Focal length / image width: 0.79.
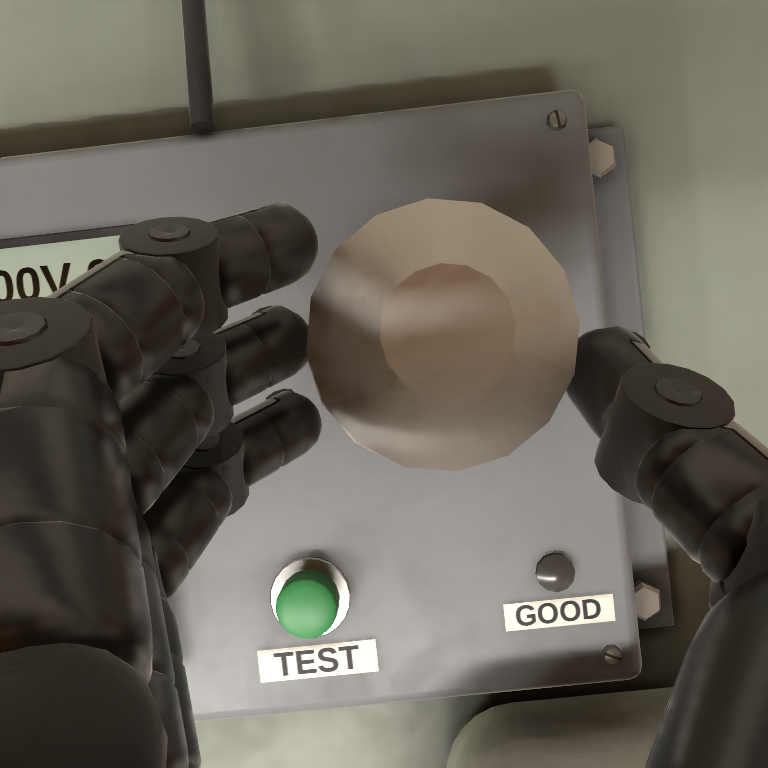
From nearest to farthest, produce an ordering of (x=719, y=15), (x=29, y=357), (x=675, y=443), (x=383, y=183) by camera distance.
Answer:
(x=29, y=357)
(x=675, y=443)
(x=383, y=183)
(x=719, y=15)

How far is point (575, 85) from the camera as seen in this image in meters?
0.259

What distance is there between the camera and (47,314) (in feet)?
0.256

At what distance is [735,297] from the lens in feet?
0.851

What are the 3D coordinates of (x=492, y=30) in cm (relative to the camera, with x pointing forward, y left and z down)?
(25.9, -4.6, -15.0)

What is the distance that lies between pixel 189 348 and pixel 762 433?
24.7cm

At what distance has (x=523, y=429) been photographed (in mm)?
118

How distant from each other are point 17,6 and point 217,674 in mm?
289

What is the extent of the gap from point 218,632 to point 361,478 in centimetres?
7.8

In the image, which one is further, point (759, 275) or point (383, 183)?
point (759, 275)

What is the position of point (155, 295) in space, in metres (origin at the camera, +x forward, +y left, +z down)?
(0.090, 0.034, -0.013)

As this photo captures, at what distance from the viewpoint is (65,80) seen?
263mm

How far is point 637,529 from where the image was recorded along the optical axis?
0.835ft

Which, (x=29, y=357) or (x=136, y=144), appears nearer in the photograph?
(x=29, y=357)

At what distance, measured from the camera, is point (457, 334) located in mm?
107

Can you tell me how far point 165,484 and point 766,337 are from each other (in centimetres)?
25.6

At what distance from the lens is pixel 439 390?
4.23 inches

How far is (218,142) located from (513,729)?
24.7cm

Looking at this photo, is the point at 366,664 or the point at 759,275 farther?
the point at 759,275

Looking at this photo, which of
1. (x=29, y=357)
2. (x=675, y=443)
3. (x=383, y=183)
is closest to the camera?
(x=29, y=357)

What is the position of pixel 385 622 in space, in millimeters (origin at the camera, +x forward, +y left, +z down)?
(225, -1, 88)

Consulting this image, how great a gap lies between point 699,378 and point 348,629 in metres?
0.162

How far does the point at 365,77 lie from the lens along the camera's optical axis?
26.0 cm
